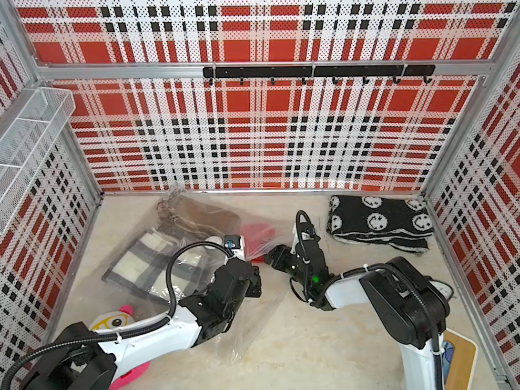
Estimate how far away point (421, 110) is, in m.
1.035
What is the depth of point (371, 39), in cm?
87.2
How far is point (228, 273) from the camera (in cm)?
63.5
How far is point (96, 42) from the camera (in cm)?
86.9
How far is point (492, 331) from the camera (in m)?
0.961
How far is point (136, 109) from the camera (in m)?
1.027
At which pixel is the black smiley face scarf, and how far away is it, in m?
(406, 223), 1.077 m
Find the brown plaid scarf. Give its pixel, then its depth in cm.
(178, 212), 109.8 cm
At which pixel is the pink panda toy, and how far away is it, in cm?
(125, 314), 88.5 cm
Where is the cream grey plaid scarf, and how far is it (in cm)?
(145, 265), 96.9 cm
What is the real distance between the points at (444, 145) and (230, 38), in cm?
74.8
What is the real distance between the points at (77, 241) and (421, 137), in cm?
116.7
